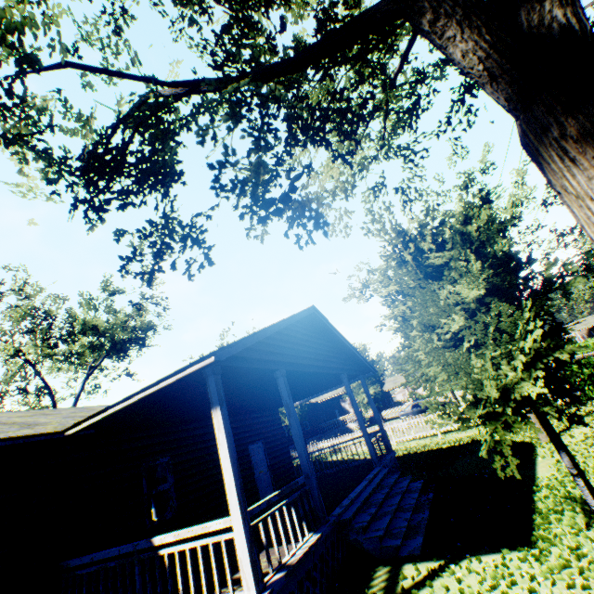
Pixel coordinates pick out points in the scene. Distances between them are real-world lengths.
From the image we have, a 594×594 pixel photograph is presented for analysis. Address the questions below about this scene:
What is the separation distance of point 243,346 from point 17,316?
23.6 metres

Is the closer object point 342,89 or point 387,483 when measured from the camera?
point 342,89

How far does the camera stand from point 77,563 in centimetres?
602

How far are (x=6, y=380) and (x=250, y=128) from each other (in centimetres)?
2722

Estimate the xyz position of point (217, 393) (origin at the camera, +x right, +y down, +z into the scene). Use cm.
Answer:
(-143, 175, 535)

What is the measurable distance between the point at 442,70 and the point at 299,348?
741cm

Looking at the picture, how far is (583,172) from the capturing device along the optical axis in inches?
28.7

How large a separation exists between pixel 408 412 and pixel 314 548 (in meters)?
22.2

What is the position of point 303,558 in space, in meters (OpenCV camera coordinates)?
(0.12, 4.52, 5.14)

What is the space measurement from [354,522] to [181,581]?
373 centimetres

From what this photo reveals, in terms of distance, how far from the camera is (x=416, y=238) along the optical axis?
6.49 m

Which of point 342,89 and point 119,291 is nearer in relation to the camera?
point 342,89

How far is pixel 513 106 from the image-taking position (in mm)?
852

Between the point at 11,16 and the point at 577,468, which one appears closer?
the point at 11,16

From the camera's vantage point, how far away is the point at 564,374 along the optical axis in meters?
4.55

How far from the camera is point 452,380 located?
521 centimetres

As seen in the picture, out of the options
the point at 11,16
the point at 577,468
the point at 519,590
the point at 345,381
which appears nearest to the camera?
the point at 11,16

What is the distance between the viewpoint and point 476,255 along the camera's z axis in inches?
212

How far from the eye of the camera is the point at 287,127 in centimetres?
160

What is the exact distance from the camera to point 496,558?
199 inches

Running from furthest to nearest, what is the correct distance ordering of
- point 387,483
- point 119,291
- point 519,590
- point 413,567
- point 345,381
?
1. point 119,291
2. point 345,381
3. point 387,483
4. point 413,567
5. point 519,590

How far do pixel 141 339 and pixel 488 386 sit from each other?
1122 inches

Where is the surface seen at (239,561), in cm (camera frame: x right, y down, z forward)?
(-85, 393, 441)
